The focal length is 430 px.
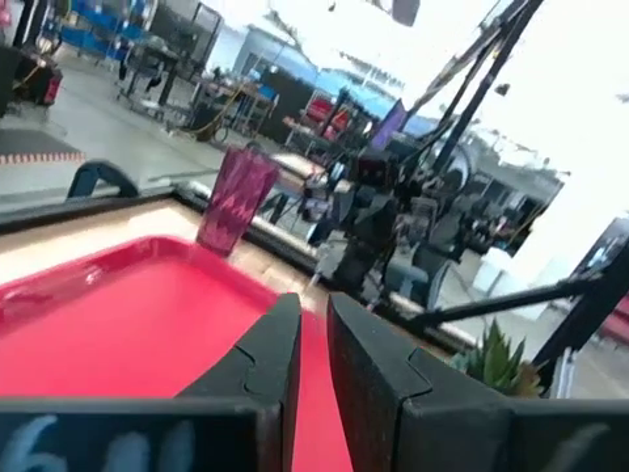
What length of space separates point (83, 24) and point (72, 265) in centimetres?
535.0

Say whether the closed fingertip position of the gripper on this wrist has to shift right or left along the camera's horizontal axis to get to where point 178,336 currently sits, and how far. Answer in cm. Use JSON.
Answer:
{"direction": "left", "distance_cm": 13.8}

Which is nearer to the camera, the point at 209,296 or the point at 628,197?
the point at 209,296

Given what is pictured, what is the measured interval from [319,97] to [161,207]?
440.8 cm

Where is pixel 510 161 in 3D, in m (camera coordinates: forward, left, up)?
(4.681, -2.068, 0.786)

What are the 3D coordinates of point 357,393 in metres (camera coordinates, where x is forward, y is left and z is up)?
(0.080, -0.008, -0.030)

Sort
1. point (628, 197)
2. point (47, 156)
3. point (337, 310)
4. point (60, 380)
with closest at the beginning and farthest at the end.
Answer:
point (337, 310) < point (60, 380) < point (47, 156) < point (628, 197)

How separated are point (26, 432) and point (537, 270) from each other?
5.207m

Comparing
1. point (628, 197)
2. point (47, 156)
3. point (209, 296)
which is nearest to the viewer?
point (209, 296)

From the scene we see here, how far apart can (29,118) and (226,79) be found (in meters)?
2.331

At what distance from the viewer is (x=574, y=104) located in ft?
14.399

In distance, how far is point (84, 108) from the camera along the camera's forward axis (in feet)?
14.944

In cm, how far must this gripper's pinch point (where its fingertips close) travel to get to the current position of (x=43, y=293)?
34.4

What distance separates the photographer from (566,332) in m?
0.732

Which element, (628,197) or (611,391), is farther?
(628,197)

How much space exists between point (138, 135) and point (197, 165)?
0.763 meters

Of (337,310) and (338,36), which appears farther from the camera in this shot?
(338,36)

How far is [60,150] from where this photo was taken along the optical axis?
311.7 centimetres

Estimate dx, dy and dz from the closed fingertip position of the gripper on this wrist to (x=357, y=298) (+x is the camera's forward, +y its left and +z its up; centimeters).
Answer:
(64.1, -7.2, -8.9)

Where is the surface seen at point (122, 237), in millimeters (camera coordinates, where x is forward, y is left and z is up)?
(547, 257, -3)

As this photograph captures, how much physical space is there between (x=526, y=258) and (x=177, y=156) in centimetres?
394.8

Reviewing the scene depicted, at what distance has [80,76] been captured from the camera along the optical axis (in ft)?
18.048

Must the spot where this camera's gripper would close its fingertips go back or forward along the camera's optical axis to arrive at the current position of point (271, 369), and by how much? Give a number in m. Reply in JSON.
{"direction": "back", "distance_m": 0.044}

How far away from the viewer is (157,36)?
4968mm

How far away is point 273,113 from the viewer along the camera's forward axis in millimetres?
5044

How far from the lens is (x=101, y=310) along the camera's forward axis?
38.9cm

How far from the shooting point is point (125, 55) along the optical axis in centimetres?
489.4
